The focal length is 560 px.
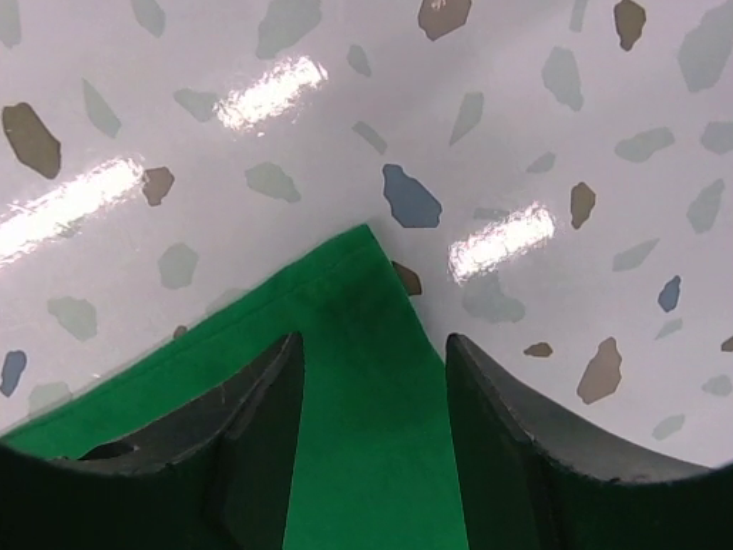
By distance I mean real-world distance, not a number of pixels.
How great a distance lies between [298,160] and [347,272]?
35 millimetres

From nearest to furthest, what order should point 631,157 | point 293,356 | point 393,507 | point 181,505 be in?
point 181,505, point 293,356, point 631,157, point 393,507

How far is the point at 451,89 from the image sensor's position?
15.1 centimetres

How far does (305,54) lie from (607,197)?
9.3 centimetres

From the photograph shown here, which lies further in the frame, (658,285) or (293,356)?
(658,285)

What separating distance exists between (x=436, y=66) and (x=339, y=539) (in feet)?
0.50

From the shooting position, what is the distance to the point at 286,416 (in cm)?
12.5

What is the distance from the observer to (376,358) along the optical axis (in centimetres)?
17.0

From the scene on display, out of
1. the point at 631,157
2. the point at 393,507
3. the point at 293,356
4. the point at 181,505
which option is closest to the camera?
the point at 181,505

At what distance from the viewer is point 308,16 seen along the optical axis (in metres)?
0.15

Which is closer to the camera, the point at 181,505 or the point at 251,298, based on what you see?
the point at 181,505

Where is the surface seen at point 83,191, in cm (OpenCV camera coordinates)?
(-7.9, -2.3, 15.6)

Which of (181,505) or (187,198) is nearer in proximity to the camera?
(181,505)

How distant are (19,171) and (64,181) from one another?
0.01 m

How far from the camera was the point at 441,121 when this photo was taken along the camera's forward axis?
15.3 centimetres

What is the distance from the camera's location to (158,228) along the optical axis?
0.523 ft

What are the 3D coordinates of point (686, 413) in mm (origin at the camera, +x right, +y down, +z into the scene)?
(105, 45, 179)

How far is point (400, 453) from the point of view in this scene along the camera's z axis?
0.18 metres

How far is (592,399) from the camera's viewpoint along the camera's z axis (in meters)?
0.18

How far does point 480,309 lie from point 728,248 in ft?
0.25

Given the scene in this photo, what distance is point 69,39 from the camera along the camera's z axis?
5.75 inches

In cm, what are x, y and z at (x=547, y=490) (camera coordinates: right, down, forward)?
(2.1, 2.5, 6.3)
